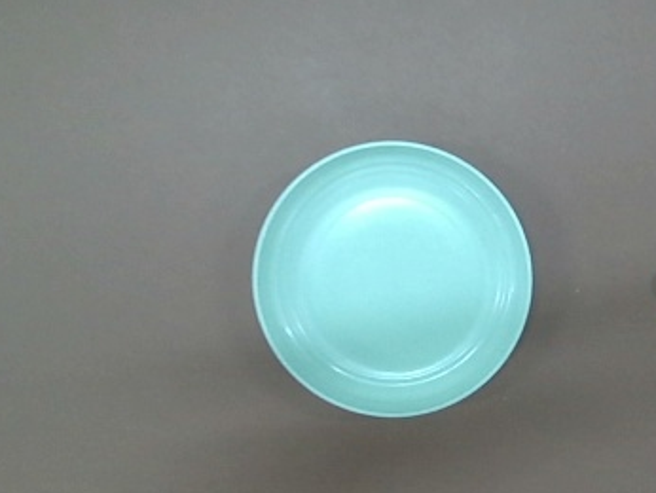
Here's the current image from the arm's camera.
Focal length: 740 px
range to the green plate: 0.54m.
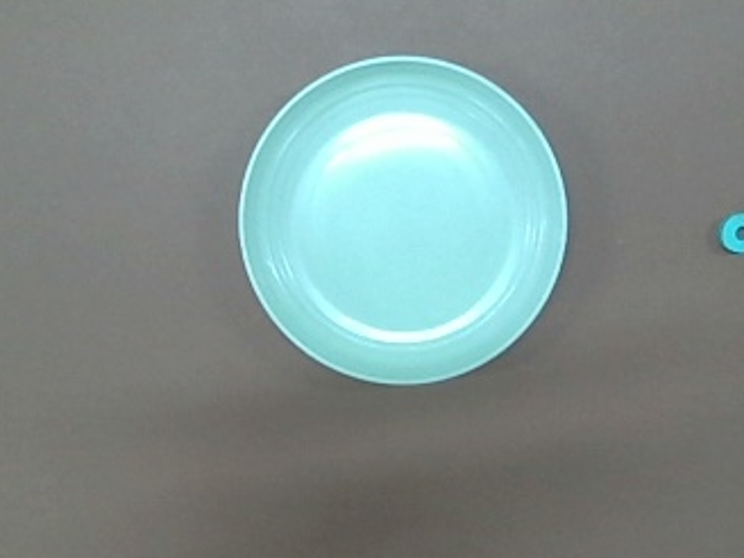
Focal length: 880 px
range to the green plate: 0.55m.
